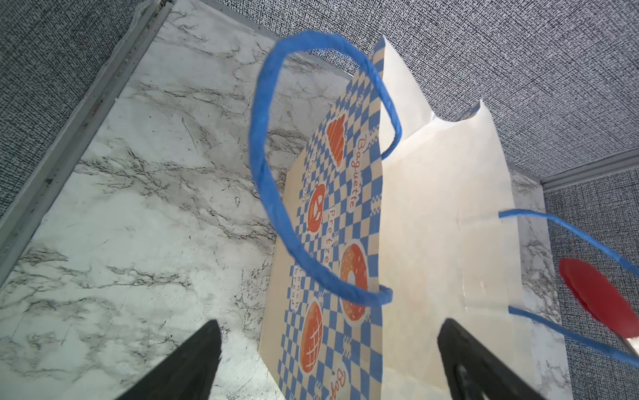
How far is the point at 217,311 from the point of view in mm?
318

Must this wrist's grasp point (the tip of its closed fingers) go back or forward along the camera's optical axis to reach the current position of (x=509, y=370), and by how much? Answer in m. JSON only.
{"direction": "back", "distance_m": 0.034}

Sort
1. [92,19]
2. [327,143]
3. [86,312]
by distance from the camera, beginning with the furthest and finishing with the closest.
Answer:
[92,19]
[86,312]
[327,143]

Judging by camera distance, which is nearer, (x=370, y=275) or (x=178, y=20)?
(x=370, y=275)

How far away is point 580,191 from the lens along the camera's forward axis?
721 millimetres

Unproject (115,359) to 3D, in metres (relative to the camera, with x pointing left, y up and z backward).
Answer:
(0.254, -0.175, -0.267)

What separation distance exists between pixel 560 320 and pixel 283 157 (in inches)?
34.02

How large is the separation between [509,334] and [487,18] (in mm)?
522

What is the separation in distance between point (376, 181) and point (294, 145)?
0.312 metres

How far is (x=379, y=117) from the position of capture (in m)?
0.153

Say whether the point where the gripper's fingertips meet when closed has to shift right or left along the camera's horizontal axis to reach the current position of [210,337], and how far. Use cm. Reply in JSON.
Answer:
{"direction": "left", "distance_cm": 4.5}

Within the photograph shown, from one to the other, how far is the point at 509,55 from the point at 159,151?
2.273 ft

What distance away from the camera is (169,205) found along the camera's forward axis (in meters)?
0.324

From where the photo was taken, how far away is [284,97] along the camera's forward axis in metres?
0.442

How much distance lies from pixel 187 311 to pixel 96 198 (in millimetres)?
184

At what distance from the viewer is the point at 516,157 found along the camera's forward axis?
2.471 feet

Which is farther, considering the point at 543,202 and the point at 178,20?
the point at 543,202

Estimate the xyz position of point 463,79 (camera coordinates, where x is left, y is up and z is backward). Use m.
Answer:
(-0.331, 0.281, -0.539)

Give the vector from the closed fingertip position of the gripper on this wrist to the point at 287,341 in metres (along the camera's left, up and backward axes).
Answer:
(0.040, -0.085, -0.139)

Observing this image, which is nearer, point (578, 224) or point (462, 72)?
point (462, 72)

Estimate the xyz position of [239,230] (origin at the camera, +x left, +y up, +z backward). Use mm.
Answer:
(138, -40, -354)

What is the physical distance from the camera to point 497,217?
202 mm

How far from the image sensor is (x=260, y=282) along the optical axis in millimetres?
348

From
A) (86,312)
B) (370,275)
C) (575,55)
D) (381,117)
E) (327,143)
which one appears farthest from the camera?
(575,55)

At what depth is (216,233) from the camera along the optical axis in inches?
13.37

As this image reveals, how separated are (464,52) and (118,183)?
0.675 m

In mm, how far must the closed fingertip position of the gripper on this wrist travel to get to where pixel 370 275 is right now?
47
